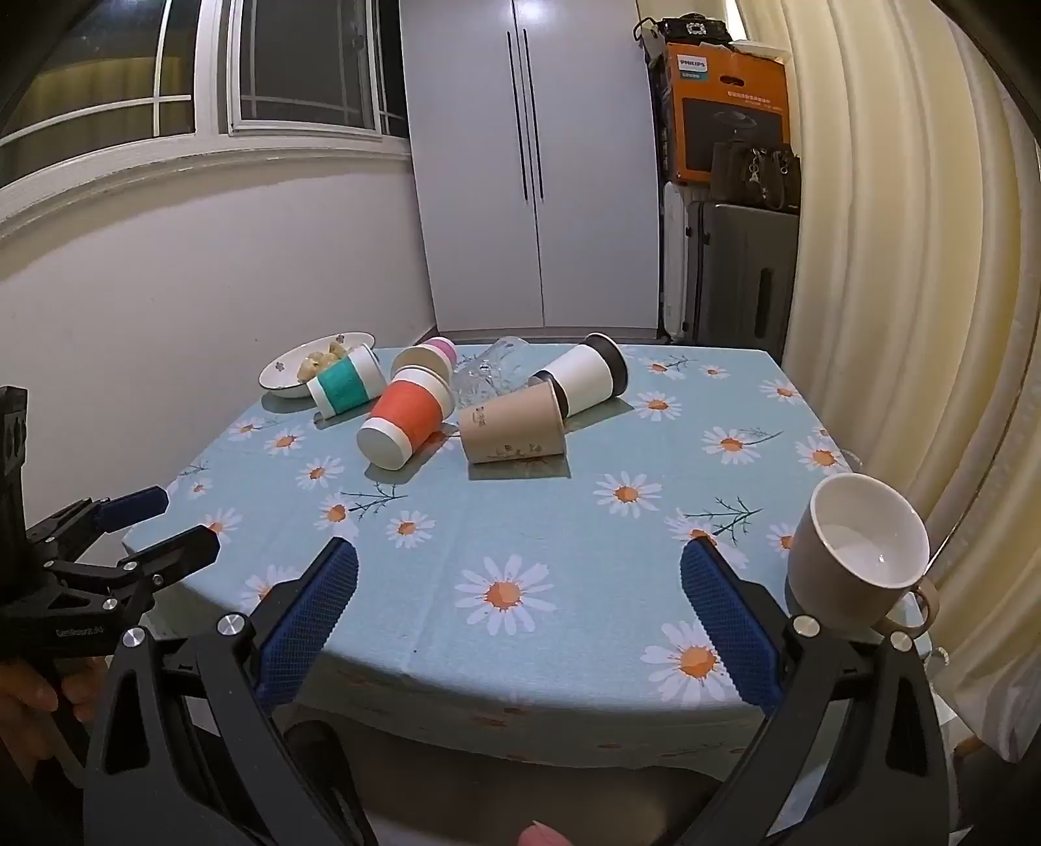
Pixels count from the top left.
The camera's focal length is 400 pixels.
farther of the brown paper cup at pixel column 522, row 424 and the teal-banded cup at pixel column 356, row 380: The teal-banded cup
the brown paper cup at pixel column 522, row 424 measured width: 5.5 cm
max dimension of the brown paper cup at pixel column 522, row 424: 8.8 cm
